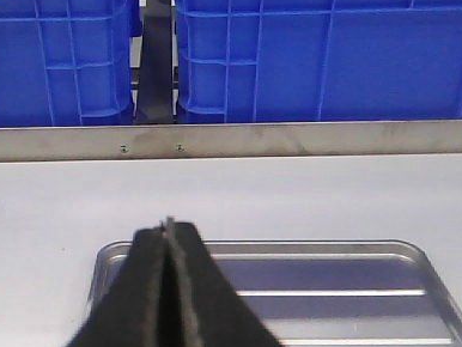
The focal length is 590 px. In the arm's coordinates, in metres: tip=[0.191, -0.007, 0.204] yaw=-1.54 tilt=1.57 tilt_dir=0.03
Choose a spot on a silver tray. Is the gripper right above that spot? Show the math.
Silver tray: at (365, 309)
Where the gripper would land: below the picture
Offset right in the picture ≈ 0.118 m
Offset up in the picture ≈ 0.216 m
Picture right, in the arm's axes = (cos(yaw), sin(yaw)) = (cos(-1.54), sin(-1.54)) = (0.031, -1.000)
Picture up, in the arm's axes = (-sin(yaw), cos(yaw)) = (1.000, 0.031)
Move = offset right · picture right + offset up · picture up = 0.118 · (0.031, -1.000) + 0.216 · (1.000, 0.031) = (0.220, -0.111) m
New position = tip + move = (0.191, -0.007) + (0.220, -0.111) = (0.411, -0.118) m
Distance to move = √(0.220² + (-0.111)²) = 0.246 m
Lined up (within 0.02 m)? 0.246 ≥ 0.02, so no
